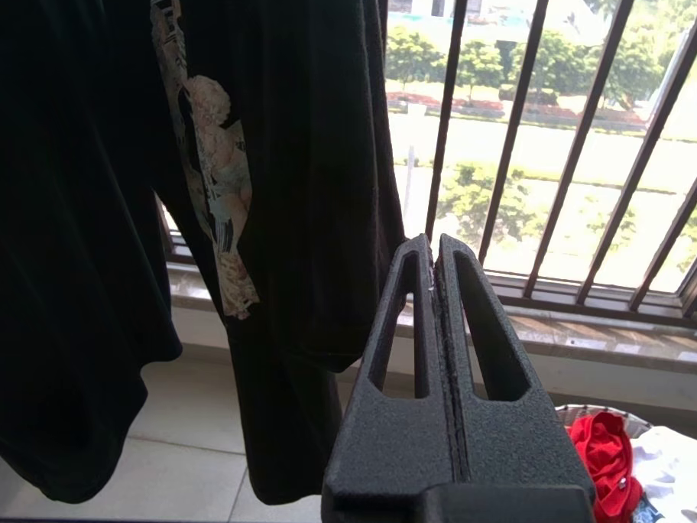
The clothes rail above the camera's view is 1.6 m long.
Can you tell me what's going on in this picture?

A black gripper is held in front of dark hanging clothes beside a barred window, with a basket of red and white fabric on the right and sunlit greenery outside.

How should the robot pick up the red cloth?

Pinch a raised fold of the fabric gently and lift it slowly so it doesn't snag or drag other laundry along.

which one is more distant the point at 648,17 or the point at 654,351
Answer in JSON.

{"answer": "point at 654,351"}

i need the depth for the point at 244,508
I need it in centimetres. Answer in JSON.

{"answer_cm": 115.1}

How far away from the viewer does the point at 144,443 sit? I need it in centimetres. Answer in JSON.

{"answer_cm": 127.3}

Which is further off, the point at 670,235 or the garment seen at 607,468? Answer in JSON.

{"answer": "point at 670,235"}

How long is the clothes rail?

1.6 m

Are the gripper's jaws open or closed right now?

The gripper looks closed, with its two fingers together.

